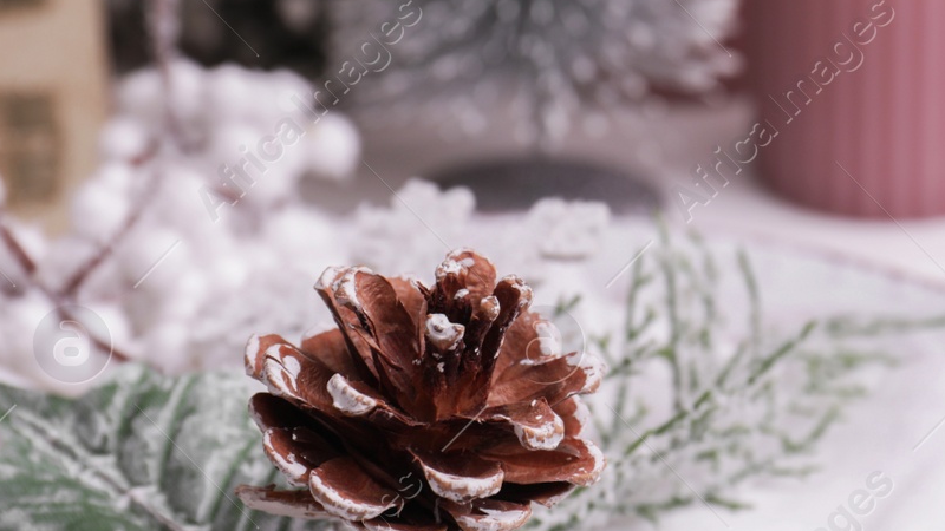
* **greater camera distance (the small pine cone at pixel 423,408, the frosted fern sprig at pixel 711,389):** The frosted fern sprig.
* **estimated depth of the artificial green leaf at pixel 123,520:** 37.4 centimetres.
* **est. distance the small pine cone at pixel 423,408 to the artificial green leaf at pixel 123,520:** 6.1 centimetres.
